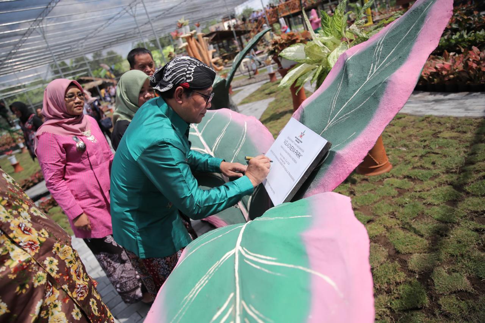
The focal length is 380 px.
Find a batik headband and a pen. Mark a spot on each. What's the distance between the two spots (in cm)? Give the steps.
Batik headband: pixel (183, 74), depth ≈ 148.3 cm
Pen: pixel (249, 157), depth ≈ 156.8 cm
Gap across the image ≈ 41.7 cm
Depth gap = 156.8 - 148.3 = 8.5 cm
Straight-line distance = √(gap across the image² + depth gap²) = √(41.7² + 8.5²) = 42.6 cm
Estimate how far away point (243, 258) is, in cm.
105.4
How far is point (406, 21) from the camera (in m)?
1.225
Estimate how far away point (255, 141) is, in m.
1.671
